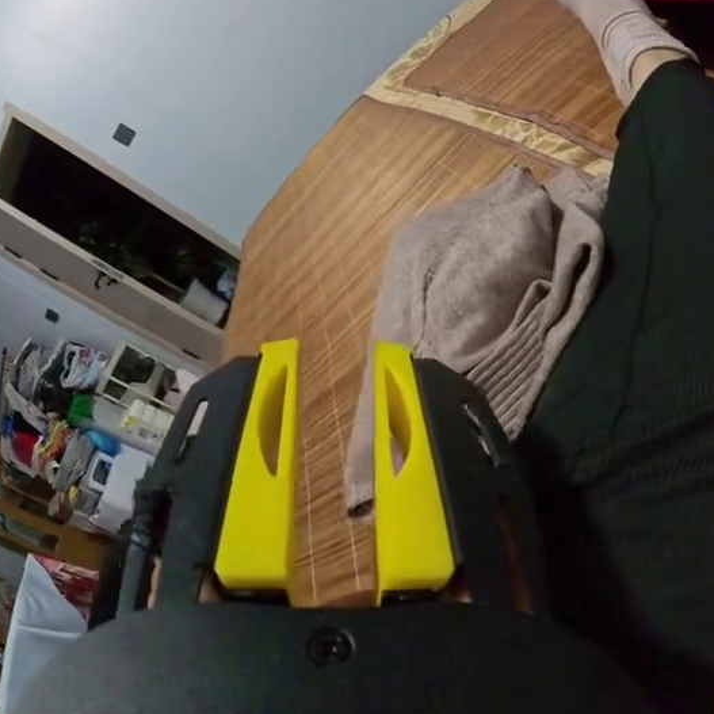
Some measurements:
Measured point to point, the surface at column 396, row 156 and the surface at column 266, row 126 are 1.50 m apart.
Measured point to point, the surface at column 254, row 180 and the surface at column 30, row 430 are 2.69 m apart.
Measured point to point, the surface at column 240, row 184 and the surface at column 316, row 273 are 1.67 m apart.
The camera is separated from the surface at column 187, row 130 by 1.74 m.
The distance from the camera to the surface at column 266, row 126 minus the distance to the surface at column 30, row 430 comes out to -0.62 m.
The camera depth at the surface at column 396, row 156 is 0.67 m.
